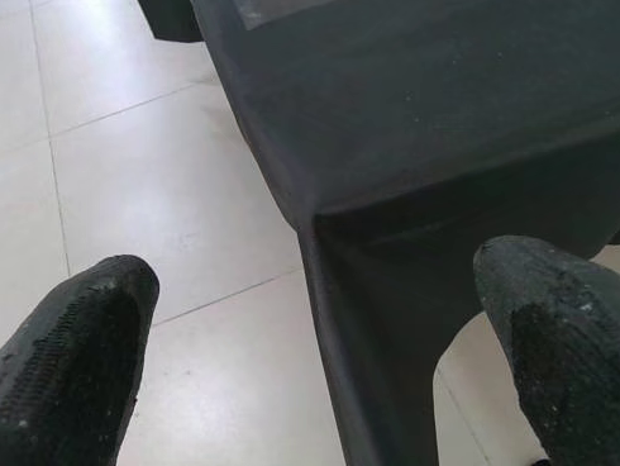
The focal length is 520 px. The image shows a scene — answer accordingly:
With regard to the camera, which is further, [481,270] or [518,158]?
[518,158]

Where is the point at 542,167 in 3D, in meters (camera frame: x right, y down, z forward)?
(0.084, -0.024, 0.188)

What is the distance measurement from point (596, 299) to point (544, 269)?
0.46 inches

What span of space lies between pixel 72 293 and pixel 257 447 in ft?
2.474

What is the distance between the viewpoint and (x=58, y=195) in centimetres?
103.2

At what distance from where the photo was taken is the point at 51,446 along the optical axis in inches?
2.38

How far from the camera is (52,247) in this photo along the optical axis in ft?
3.157

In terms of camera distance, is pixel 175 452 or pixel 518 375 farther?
pixel 175 452

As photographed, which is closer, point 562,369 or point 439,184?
point 562,369

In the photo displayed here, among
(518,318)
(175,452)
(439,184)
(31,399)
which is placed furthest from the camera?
(175,452)

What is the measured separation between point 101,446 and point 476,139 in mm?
157

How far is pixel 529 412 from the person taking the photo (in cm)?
8.3

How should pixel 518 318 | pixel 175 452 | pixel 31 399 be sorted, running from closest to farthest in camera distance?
pixel 31 399, pixel 518 318, pixel 175 452

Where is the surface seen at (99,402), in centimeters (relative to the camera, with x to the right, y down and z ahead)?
(-3.1, 2.4, 7.3)

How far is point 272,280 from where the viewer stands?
0.903m

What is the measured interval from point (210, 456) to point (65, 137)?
0.778 meters

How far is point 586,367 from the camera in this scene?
0.069 m

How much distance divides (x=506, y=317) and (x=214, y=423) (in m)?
0.774

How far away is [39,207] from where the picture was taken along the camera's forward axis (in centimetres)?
102.0

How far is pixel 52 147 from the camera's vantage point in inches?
43.83

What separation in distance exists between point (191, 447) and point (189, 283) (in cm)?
27.2

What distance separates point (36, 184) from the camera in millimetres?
1054

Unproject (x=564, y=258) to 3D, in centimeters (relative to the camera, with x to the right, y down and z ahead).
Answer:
(4.0, 0.4, 8.3)
